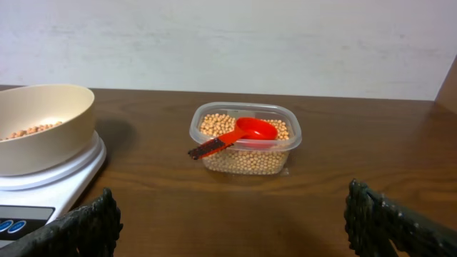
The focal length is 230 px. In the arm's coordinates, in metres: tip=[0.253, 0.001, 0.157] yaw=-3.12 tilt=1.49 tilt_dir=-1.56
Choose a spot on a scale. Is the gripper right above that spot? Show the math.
Scale: pixel (40, 193)
Going straight down, the gripper lands: below the picture
Offset right in the picture ~ -0.222 m
Offset up in the picture ~ 0.137 m
Picture right, in the arm's axes = (cos(yaw), sin(yaw)) = (cos(-3.12), sin(-3.12)) = (-1.000, -0.022)
Picture up, in the arm's axes = (-sin(yaw), cos(yaw)) = (0.022, -1.000)
Move = offset right * picture right + offset up * picture up = -0.222 * (-1.000, -0.022) + 0.137 * (0.022, -1.000) = (0.225, -0.132) m
New position = tip + move = (0.253, 0.001) + (0.225, -0.132) = (0.478, -0.131) m
Distance to move = sqrt(0.225**2 + (-0.132)**2) = 0.261 m
Lined up (within 0.02 m)? 0.261 >= 0.02, so no
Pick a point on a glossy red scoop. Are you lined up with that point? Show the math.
Glossy red scoop: pixel (253, 128)
Going straight down, the gripper lands: below the picture
Offset right in the picture ~ 0.042 m
Offset up in the picture ~ 0.239 m
Picture right, in the arm's axes = (cos(yaw), sin(yaw)) = (cos(-3.12), sin(-3.12)) = (-1.000, -0.022)
Picture up, in the arm's axes = (-sin(yaw), cos(yaw)) = (0.022, -1.000)
Move = offset right * picture right + offset up * picture up = 0.042 * (-1.000, -0.022) + 0.239 * (0.022, -1.000) = (-0.037, -0.240) m
New position = tip + move = (0.253, 0.001) + (-0.037, -0.240) = (0.216, -0.239) m
Distance to move = sqrt((-0.037)**2 + (-0.240)**2) = 0.243 m
Lined up (within 0.02 m)? 0.243 >= 0.02, so no
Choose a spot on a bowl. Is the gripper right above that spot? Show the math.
Bowl: pixel (40, 104)
Going straight down, the gripper lands: below the picture
Offset right in the picture ~ -0.293 m
Offset up in the picture ~ 0.268 m
Picture right, in the arm's axes = (cos(yaw), sin(yaw)) = (cos(-3.12), sin(-3.12)) = (-1.000, -0.022)
Picture up, in the arm's axes = (-sin(yaw), cos(yaw)) = (0.022, -1.000)
Move = offset right * picture right + offset up * picture up = -0.293 * (-1.000, -0.022) + 0.268 * (0.022, -1.000) = (0.299, -0.262) m
New position = tip + move = (0.253, 0.001) + (0.299, -0.262) = (0.552, -0.261) m
Distance to move = sqrt(0.299**2 + (-0.262)**2) = 0.398 m
Lined up (within 0.02 m)? 0.398 >= 0.02, so no
